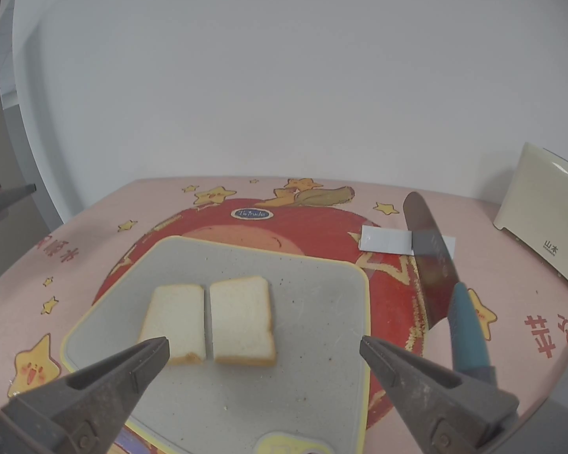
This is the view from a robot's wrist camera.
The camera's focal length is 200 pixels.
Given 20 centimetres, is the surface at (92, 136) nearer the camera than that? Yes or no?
no

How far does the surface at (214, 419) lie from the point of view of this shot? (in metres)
0.088 metres

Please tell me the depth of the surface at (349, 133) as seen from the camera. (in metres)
0.376 metres

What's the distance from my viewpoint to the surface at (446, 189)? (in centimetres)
38.4 centimetres

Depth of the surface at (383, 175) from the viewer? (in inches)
15.9 inches

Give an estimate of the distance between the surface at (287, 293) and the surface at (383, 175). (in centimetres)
35.1 centimetres

